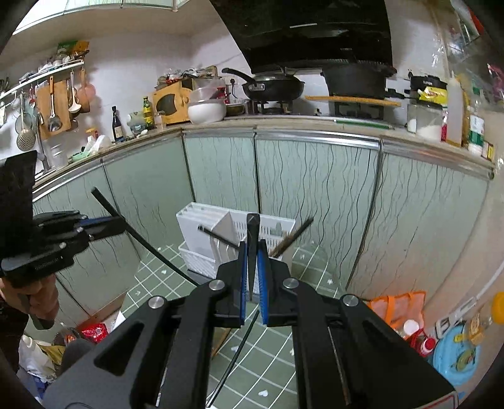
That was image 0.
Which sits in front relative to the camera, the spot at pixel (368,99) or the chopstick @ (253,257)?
The chopstick @ (253,257)
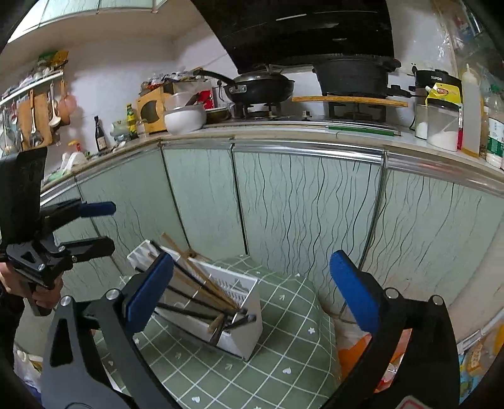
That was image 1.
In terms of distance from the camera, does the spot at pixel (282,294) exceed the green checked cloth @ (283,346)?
Yes
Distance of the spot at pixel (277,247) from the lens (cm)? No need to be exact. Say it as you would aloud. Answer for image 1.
Sixty-eight centimetres
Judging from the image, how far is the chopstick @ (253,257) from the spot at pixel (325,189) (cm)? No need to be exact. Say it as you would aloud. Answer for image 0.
Fifty-eight centimetres
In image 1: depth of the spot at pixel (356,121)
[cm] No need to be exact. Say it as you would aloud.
Fifty-three centimetres
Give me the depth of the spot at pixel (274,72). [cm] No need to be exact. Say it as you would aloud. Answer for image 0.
One hundred five centimetres
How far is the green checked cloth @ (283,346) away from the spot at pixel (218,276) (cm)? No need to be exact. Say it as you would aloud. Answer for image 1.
Twenty centimetres
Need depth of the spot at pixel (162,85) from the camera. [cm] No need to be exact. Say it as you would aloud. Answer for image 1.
Ninety-three centimetres
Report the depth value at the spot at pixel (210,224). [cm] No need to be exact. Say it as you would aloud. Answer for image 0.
Thirty-six centimetres
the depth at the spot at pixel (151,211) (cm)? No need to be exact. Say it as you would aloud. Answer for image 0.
Eighty-nine centimetres
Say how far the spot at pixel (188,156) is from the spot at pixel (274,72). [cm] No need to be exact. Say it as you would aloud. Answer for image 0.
Seventy-seven centimetres
